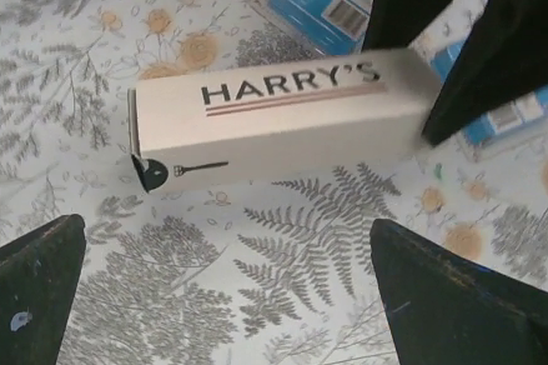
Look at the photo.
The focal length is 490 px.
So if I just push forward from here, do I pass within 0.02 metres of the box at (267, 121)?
No.
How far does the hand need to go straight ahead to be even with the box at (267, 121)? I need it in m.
Approximately 0.089 metres.
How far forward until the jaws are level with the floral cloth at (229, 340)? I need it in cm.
Approximately 4.3 centimetres.
